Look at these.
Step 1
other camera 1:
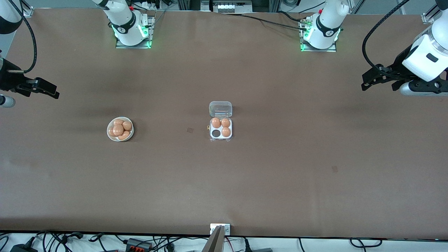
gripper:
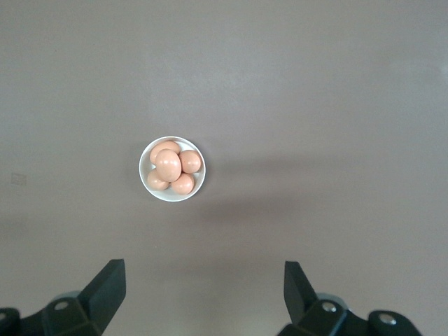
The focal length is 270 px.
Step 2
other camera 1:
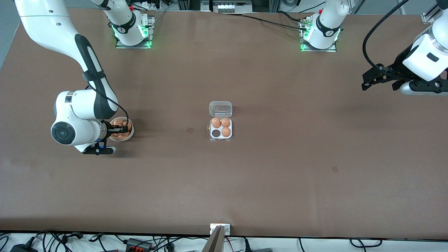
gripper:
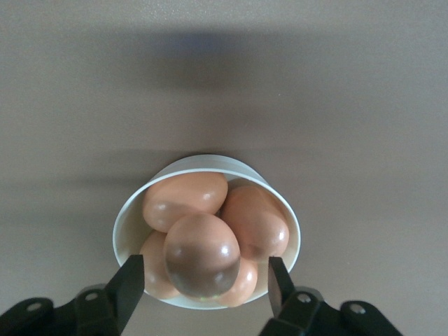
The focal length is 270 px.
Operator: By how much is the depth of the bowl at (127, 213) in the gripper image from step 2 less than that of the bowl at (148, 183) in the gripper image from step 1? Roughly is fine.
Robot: 32 cm.
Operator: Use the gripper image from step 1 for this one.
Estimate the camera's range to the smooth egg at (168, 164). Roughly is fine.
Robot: 47 cm.
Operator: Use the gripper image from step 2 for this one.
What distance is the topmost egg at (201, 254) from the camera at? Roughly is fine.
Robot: 14 cm.
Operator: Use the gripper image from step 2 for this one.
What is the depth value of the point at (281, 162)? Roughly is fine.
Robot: 20 cm.
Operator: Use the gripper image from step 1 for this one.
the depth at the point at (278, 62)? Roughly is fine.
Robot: 49 cm.
